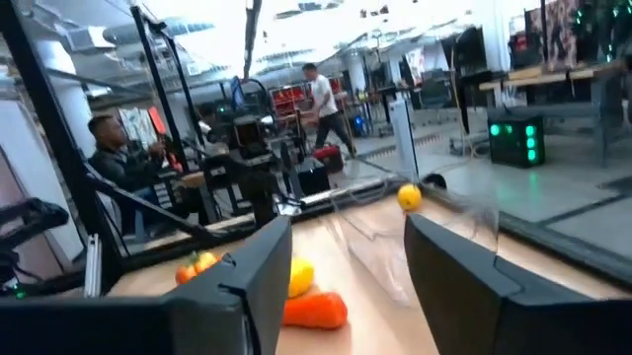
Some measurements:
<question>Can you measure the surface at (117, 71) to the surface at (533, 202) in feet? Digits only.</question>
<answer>15.8</answer>
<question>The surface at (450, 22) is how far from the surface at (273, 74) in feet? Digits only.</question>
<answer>9.1</answer>
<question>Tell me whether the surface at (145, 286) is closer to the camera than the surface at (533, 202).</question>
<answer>Yes</answer>
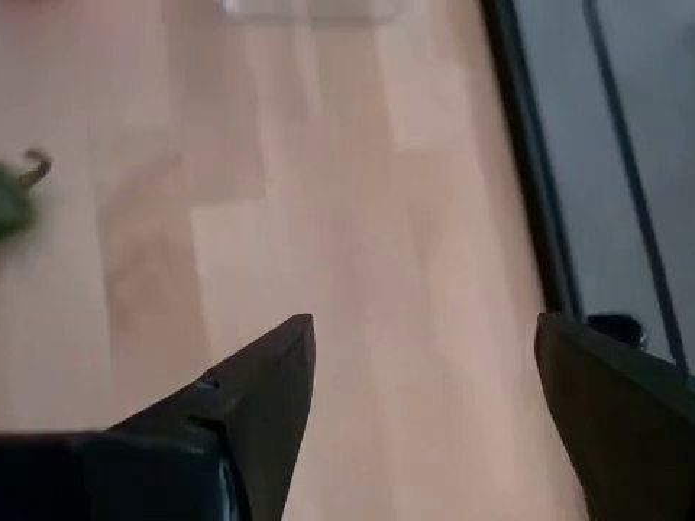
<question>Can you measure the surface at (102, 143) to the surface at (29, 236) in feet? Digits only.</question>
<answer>0.2</answer>
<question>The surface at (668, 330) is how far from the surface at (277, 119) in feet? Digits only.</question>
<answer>5.5</answer>
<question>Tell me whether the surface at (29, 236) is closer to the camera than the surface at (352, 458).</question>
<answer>Yes</answer>
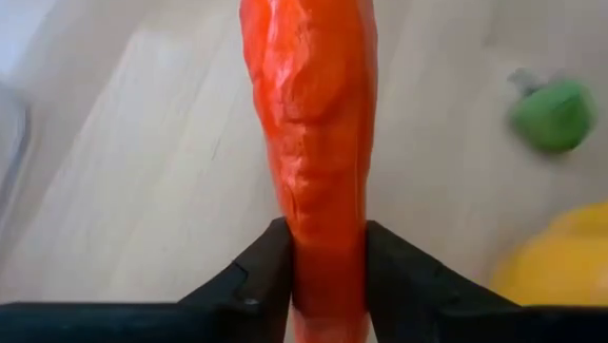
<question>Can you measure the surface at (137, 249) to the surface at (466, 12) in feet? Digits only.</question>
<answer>0.7</answer>
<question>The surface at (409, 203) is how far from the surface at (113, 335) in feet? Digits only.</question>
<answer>0.5</answer>
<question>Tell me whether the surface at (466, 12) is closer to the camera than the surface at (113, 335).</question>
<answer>No</answer>
